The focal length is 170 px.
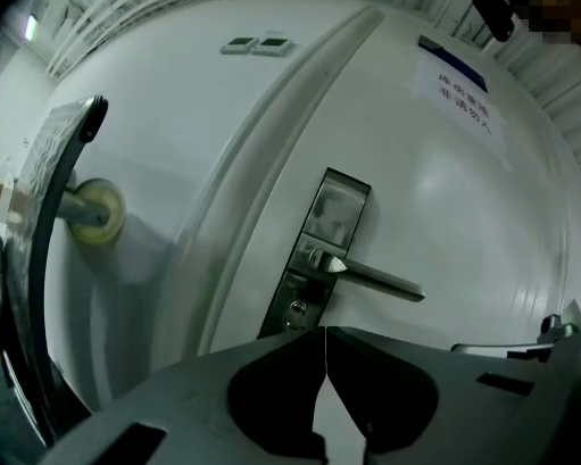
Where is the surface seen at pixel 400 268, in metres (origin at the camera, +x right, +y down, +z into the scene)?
(0.154, 0.051, 0.208)

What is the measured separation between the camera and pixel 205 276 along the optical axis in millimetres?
237

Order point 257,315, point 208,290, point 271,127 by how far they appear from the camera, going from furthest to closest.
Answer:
point 271,127, point 208,290, point 257,315

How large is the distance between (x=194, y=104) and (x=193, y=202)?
254mm

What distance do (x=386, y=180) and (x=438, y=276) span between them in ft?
0.56

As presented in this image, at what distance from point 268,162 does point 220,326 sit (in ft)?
0.81

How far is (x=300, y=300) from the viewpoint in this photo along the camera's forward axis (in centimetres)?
20.3

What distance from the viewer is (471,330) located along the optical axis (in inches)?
6.90

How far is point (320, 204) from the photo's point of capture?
21.9cm

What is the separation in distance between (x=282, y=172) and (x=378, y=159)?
5.79 inches

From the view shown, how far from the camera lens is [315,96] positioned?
0.26m

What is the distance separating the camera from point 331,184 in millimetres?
223

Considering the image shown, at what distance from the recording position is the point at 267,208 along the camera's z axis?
0.23 m

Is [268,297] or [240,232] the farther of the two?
[240,232]

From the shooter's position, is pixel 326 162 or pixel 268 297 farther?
pixel 326 162

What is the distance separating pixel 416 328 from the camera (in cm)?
19.2

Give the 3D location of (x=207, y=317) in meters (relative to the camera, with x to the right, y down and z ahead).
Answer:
(-0.124, 0.121, 0.227)

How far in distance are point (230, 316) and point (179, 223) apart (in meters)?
0.18

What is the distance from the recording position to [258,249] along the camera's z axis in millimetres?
226

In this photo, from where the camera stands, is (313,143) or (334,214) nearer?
(334,214)

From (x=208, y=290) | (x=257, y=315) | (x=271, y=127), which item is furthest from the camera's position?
(x=271, y=127)

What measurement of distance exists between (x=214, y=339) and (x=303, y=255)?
177 mm

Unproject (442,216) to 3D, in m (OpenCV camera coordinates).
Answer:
(0.241, -0.029, 0.210)
